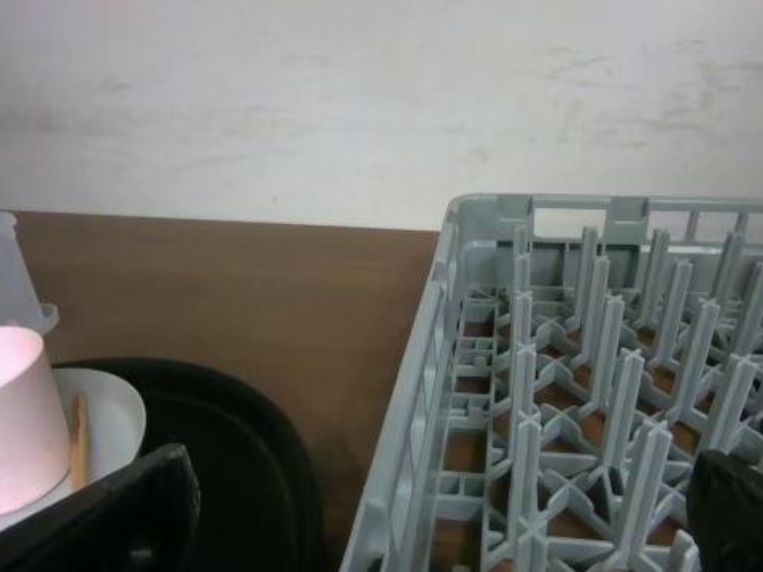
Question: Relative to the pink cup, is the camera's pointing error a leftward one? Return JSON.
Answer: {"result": "no"}

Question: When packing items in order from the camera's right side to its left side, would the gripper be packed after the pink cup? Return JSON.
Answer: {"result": "no"}

